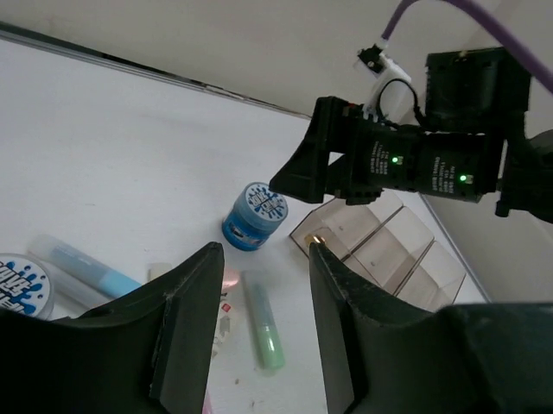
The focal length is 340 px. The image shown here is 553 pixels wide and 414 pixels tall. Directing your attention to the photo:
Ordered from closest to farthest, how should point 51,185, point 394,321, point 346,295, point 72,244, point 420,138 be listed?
point 394,321
point 346,295
point 420,138
point 72,244
point 51,185

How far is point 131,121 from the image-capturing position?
1.619 ft

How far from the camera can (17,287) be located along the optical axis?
24.0 centimetres

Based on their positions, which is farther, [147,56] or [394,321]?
[147,56]

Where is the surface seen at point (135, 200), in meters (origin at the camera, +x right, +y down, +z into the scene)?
(-0.177, -0.014, 0.414)

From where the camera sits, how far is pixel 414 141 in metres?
0.288

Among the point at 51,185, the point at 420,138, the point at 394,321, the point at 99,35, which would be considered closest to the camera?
the point at 394,321

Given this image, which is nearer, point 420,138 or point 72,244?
point 420,138

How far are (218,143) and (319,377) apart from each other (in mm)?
379

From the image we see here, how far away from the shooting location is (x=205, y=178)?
495 millimetres

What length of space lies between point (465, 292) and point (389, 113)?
0.485 m

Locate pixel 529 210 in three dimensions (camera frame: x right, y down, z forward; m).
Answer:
(0.180, -0.001, 0.240)

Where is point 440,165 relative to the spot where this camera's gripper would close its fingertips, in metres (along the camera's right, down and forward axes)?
(0.136, -0.054, 0.123)

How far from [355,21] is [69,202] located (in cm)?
59.6

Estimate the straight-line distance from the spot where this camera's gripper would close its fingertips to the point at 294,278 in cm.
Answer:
32.7

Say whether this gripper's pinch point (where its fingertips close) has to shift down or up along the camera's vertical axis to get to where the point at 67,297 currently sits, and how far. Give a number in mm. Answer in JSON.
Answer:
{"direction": "down", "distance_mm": 64}

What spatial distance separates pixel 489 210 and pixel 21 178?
33.28 inches

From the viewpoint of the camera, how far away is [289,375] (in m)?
0.377

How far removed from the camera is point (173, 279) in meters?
0.098

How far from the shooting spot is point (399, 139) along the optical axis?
29.8 cm

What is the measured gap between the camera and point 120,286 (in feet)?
1.076

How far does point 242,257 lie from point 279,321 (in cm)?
9.4

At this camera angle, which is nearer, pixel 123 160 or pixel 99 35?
pixel 123 160

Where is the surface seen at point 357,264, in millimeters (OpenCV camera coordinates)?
(106, 71, 457)

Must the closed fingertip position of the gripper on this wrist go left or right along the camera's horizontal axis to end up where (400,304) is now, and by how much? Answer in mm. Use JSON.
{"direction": "right", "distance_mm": 34}

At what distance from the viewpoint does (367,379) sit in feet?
0.202

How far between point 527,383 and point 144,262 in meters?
0.385
